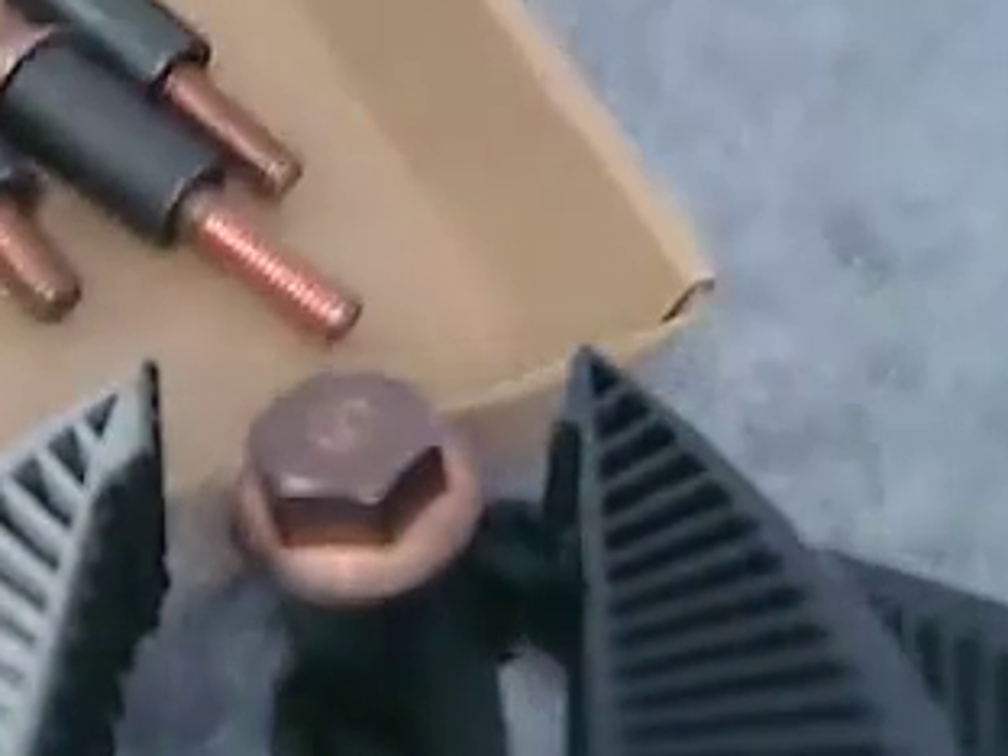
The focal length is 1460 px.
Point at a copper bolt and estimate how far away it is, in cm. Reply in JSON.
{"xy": [357, 495], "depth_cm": 12.2}
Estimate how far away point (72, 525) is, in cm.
11.1
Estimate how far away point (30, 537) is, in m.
0.110
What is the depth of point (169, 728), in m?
0.188
